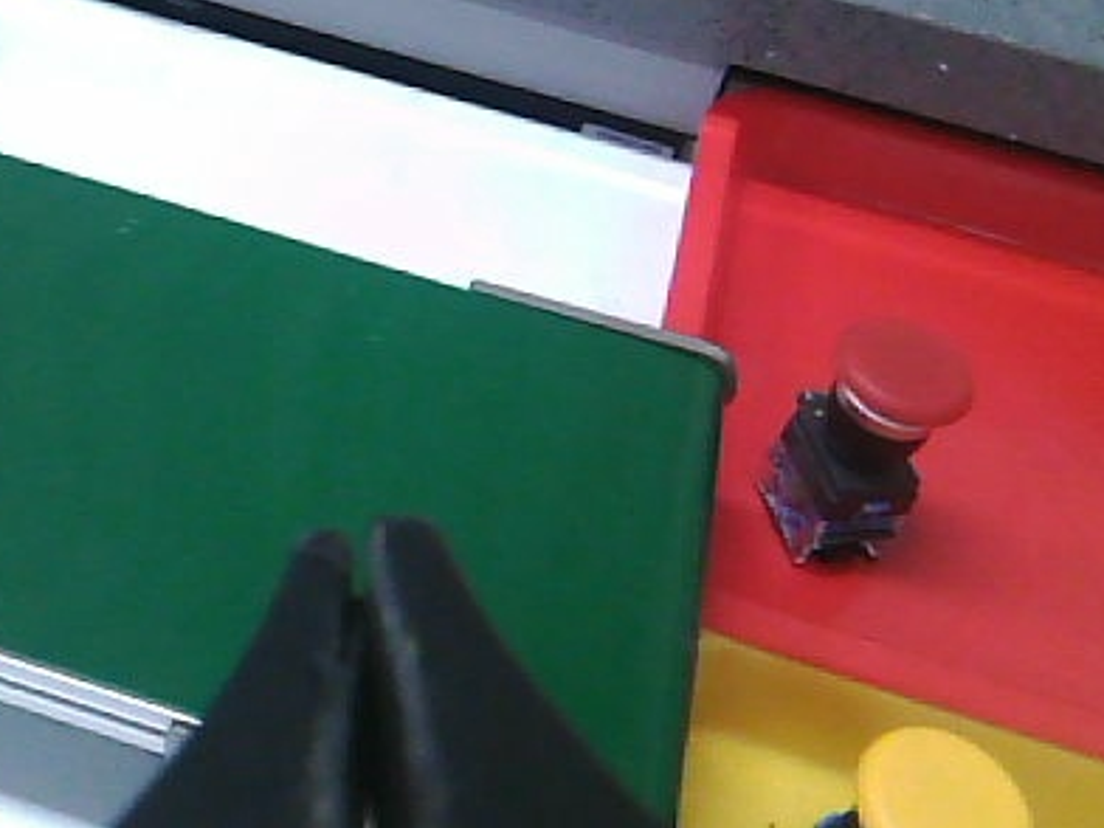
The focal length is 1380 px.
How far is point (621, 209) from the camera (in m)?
0.54
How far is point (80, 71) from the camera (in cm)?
55.6
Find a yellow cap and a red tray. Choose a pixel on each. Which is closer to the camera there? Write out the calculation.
Yellow cap: pixel (942, 812), depth ~ 29.9 cm
Red tray: pixel (1068, 592), depth ~ 43.4 cm
Depths: 29.9 < 43.4
Answer: yellow cap
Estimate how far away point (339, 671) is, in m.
0.09
